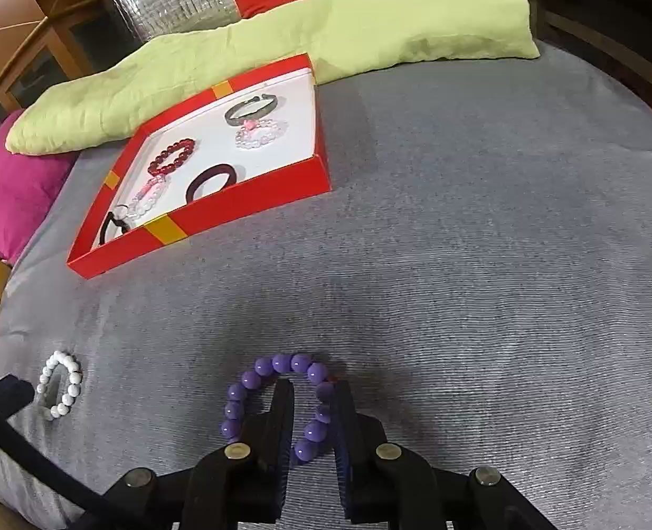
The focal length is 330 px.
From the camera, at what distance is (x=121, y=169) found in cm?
34.9

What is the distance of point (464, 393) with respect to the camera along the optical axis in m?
0.121

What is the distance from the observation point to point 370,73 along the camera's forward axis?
1.149ft

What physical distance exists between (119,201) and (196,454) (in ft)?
1.028

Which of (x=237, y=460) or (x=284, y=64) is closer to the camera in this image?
(x=237, y=460)

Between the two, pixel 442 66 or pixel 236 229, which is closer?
pixel 236 229

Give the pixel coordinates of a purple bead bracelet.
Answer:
(282, 363)

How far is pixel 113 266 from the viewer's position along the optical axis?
250mm

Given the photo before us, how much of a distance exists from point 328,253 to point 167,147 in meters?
0.308

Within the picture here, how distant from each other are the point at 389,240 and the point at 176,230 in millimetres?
159

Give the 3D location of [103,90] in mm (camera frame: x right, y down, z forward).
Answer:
(-353, -303, 382)

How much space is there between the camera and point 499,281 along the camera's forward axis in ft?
0.485

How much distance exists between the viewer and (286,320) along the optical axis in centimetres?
16.6

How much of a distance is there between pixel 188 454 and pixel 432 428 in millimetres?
121

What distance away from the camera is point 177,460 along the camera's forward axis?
0.134 m

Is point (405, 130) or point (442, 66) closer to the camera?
point (405, 130)

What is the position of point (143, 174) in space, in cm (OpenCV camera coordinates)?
(-21.8, -11.6, 34.0)

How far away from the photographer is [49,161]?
1.411 feet
